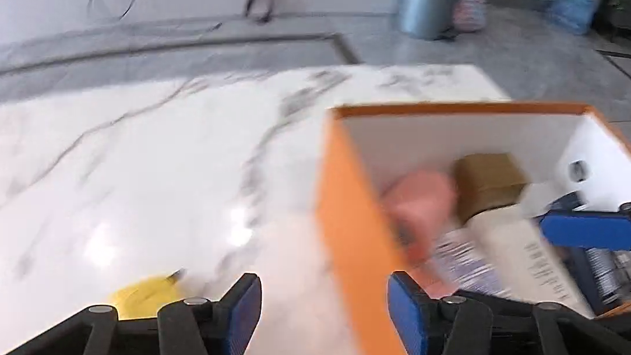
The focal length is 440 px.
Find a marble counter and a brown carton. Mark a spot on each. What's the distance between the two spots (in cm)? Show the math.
Marble counter: at (91, 186), depth: about 38.6 cm
Brown carton: at (490, 177), depth: about 38.0 cm
Difference across the image: about 38.2 cm
Depth difference = 38.6 - 38.0 = 0.6 cm
Distance = sqrt(difference across the image^2 + depth difference^2) = sqrt(38.2^2 + 0.6^2) = 38.2 cm
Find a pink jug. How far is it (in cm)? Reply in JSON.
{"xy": [421, 192], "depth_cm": 35.6}
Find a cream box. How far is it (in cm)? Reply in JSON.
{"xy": [528, 249], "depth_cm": 35.8}
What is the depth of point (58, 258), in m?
0.323
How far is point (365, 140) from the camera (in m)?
0.350
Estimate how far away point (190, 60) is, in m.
1.363
